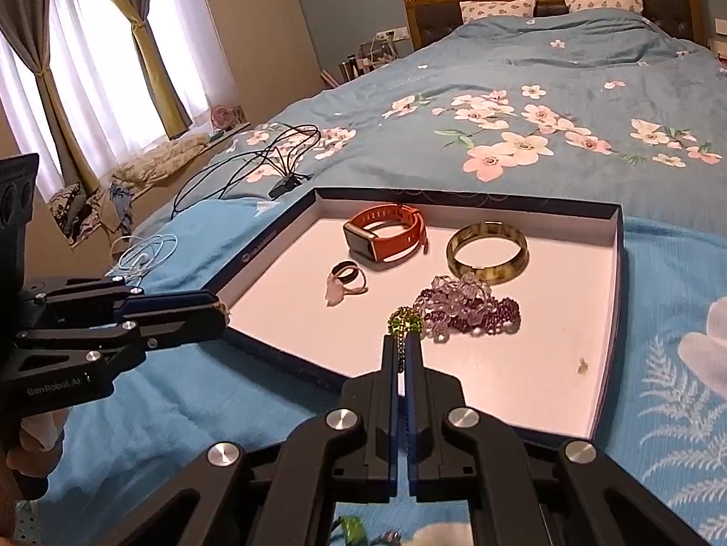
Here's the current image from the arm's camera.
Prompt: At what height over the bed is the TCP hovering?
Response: 3.1 inches

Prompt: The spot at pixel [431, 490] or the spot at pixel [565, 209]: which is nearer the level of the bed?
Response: the spot at pixel [565, 209]

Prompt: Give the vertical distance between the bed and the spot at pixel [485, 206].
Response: 0.8 inches

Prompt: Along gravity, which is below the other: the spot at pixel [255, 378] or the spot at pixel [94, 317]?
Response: the spot at pixel [255, 378]

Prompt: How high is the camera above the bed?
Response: 7.1 inches

